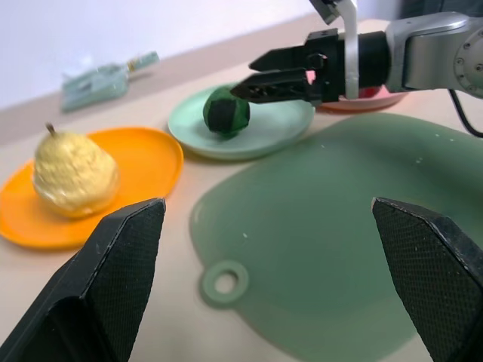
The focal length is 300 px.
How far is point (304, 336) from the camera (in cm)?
18.4
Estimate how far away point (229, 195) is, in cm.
29.3
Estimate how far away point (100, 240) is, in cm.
6.8
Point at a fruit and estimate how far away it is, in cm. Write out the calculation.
Location: (76, 176)
Edge pixels: (62, 215), (87, 137)
Size in pixels = √((87 − 62)² + (215 − 137)²) = 82 px
True size ≈ 7.6 cm
Distance from the camera = focal length × true size ÷ size in pixels = 300 × 7.6 ÷ 82 = 27.8 cm
